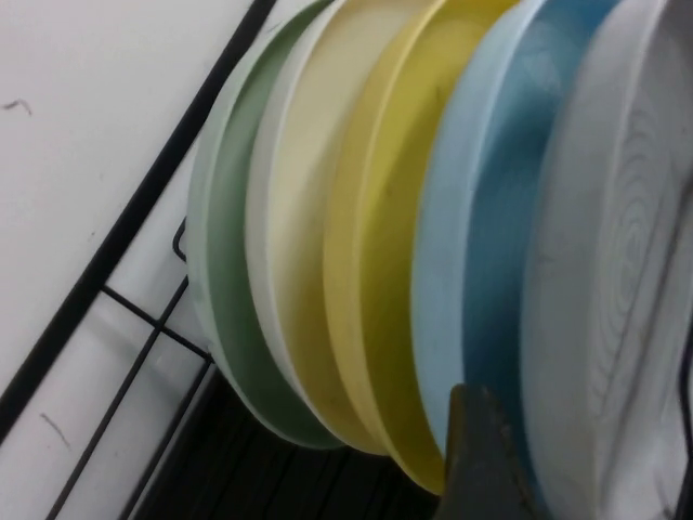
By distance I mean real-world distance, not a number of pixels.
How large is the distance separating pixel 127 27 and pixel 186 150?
0.061 m

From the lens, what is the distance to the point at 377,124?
0.175 m

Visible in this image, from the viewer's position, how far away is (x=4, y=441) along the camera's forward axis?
281 mm

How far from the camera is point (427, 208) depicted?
0.168 m

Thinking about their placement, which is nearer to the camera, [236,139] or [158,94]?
[236,139]

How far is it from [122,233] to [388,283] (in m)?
0.168

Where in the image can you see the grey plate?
(616,272)

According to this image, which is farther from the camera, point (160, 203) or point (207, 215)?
point (160, 203)

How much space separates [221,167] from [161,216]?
139 mm

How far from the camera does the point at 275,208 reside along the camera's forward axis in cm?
18.5

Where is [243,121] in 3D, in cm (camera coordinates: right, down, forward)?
(-3.2, -4.4, 19.9)

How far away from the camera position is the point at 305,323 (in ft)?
0.638

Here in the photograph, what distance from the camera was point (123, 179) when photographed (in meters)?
0.305

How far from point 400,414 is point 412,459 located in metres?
0.014

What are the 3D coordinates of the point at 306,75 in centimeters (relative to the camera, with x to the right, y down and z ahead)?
(-1.2, -5.6, 19.4)

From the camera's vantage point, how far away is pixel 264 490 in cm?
35.7

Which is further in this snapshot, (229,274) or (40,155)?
(40,155)

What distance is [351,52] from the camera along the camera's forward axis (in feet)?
0.676
